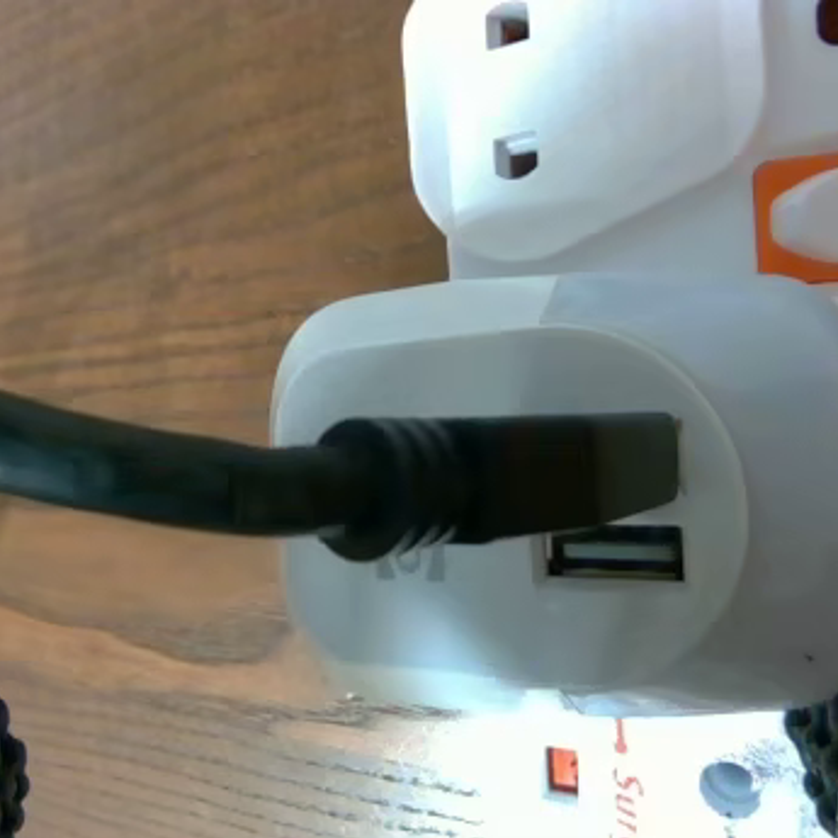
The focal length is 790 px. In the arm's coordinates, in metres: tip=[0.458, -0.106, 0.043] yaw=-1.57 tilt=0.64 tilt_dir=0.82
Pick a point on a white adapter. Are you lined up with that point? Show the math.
White adapter: at (579, 642)
Going straight down, the gripper lands at: (374, 723)
Offset right in the picture ≈ 0.026 m
Offset up in the picture ≈ 0.015 m
Picture right, in the arm's axes = (cos(yaw), sin(yaw)) = (cos(-1.57), sin(-1.57)) = (0.001, -1.000)
Picture up, in the arm's axes = (-sin(yaw), cos(yaw)) = (1.000, 0.001)
Move = offset right × picture right + offset up × picture up = 0.026 × (0.001, -1.000) + 0.015 × (1.000, 0.001) = (0.015, -0.026) m
Target = tip + move = (0.458, -0.106) + (0.015, -0.026) = (0.473, -0.132) m
Distance to move = √(0.015² + (-0.026)²) = 0.030 m
Lined up (within 0.02 m)? 0.030 ≥ 0.02, so no
